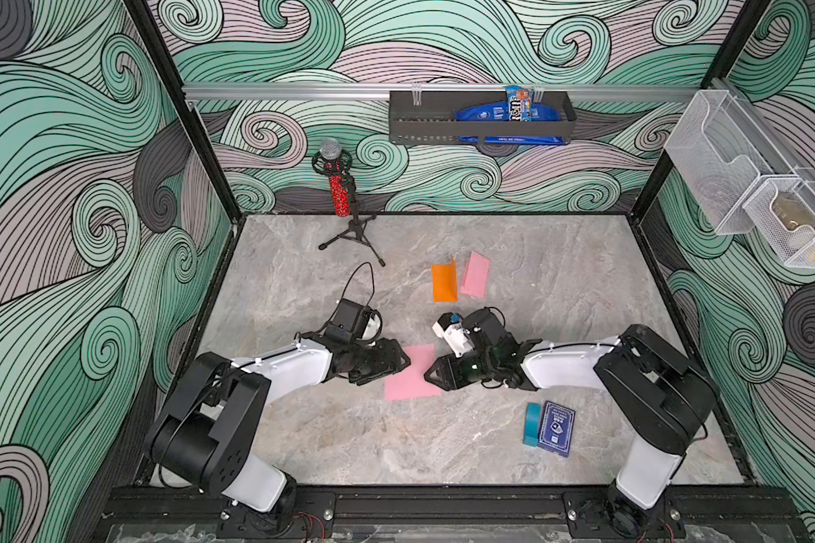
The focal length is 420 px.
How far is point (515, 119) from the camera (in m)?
0.907
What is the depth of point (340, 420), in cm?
86.0
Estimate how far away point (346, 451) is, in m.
0.822
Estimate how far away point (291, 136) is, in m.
1.091
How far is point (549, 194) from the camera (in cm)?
122.9
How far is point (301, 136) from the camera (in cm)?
109.1
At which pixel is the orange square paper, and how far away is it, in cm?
(444, 281), 107.7 cm
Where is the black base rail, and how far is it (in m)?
(135, 505), 0.768 m
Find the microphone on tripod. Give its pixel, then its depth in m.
(332, 161), 1.009 m
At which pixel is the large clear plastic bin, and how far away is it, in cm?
(719, 156), 79.8 cm
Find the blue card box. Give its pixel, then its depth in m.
(558, 421), 0.840 m
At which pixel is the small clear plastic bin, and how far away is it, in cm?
(798, 228), 65.0 cm
